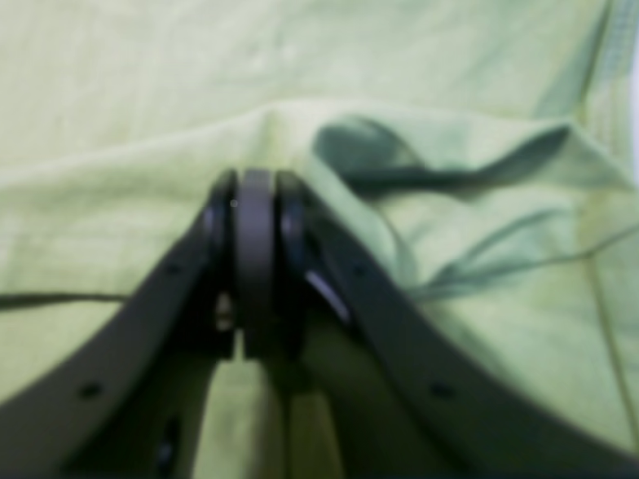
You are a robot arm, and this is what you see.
How far off is the spot at pixel (118,419) from the spot at pixel (19,375)?
1: 6.2 centimetres
2: 9.6 centimetres
2
the camera and the spot at pixel (341,88) less than 10 centimetres apart?
1: Yes
2: No
2
Let me know the depth of the spot at pixel (19,375).
1: 6.2 centimetres
2: 12.1 centimetres
2
How far from the camera would you say the spot at pixel (447,422) is?
1: 3.4 centimetres
2: 5.4 centimetres
2
Range to the spot at pixel (129,343)?
1: 10.2 centimetres
2: 6.3 centimetres
2
Any idea how far the spot at pixel (129,343) is from the spot at pixel (390,345)?
1: 3.8 centimetres
2: 8.3 centimetres
1
